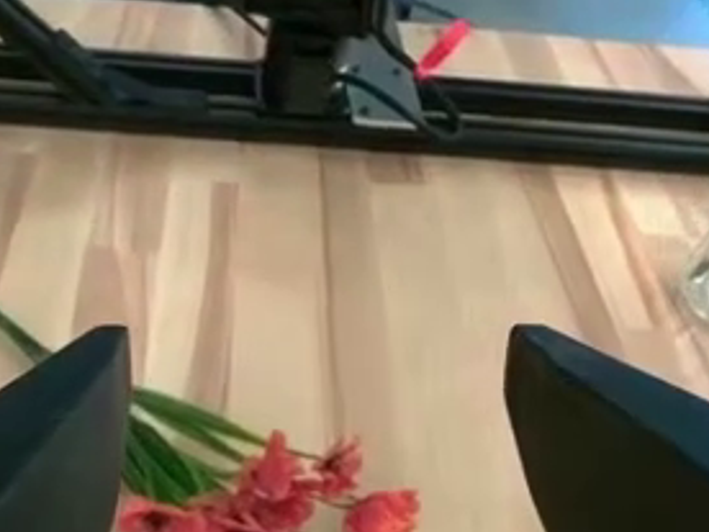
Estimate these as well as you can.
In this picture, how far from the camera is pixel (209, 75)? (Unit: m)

0.594 metres

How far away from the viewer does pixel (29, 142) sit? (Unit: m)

0.532 metres

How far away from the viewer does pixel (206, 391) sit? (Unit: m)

0.418 metres

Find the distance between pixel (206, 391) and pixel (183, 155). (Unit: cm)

19.5 centimetres

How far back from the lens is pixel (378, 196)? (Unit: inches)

21.8 inches

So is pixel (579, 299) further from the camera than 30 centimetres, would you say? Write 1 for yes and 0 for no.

1

